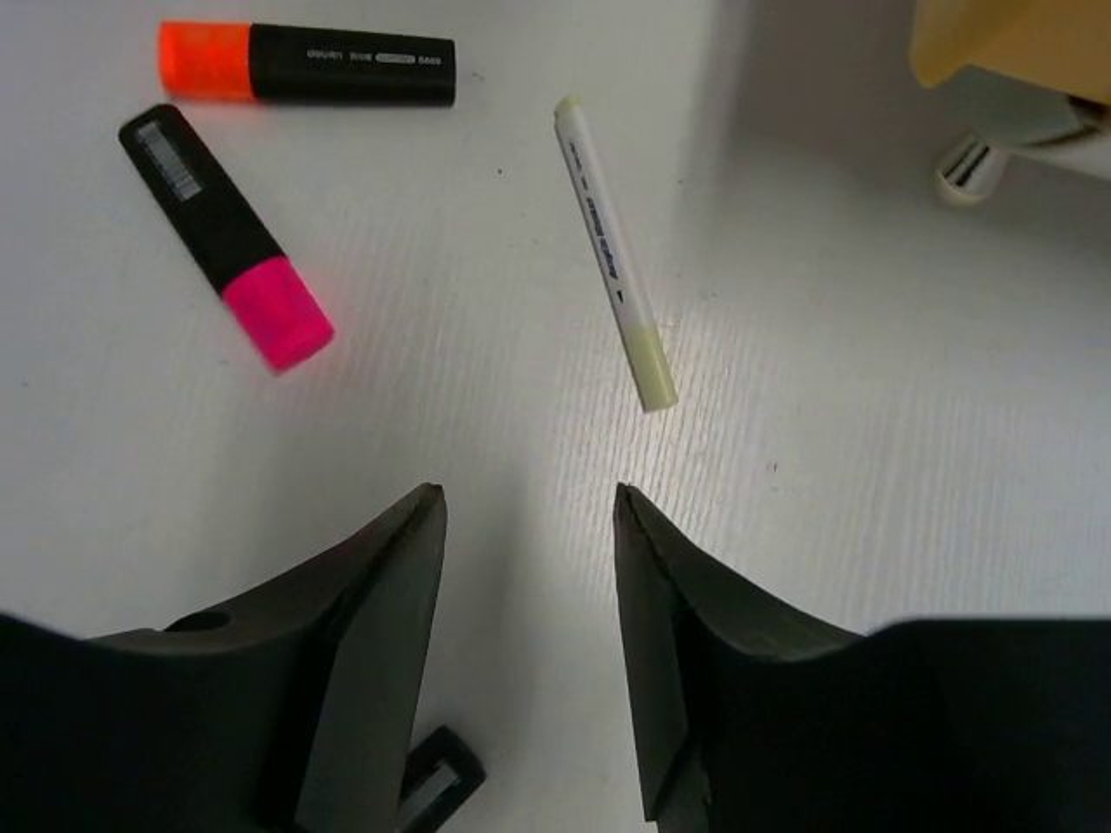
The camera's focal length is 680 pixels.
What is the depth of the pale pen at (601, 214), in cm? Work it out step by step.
Real size ≈ 12.4 cm
Edge pixels: (565, 100), (662, 408)
Size in pixels = √((662 − 565)² + (408 − 100)²) = 323 px
Distance from the camera = focal length × real size ÷ size in pixels = 680 × 12.4 ÷ 323 = 26.1 cm
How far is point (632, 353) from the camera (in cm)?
25.4
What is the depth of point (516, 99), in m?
0.26
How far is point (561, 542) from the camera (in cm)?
24.9
